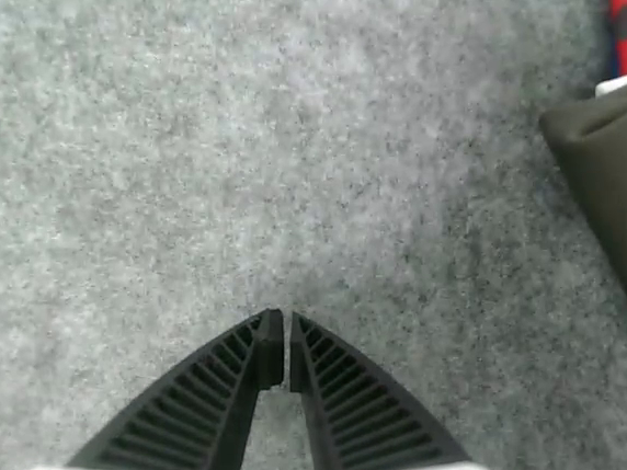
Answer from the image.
camera depth of the surface at [322, 420]:
4 inches
the surface at [305, 374] z distance from camera:
4 inches
the surface at [490, 434] depth (from camera):
5 inches
depth at the surface at [167, 135]:
6 inches
measured depth of the surface at [130, 426]:
3 inches
the surface at [394, 161] z-depth:
6 inches
